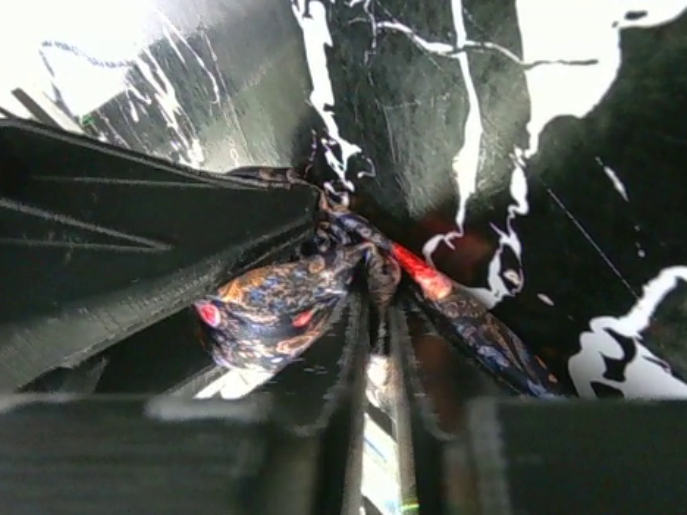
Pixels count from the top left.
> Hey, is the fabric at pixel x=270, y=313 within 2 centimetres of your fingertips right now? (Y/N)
N
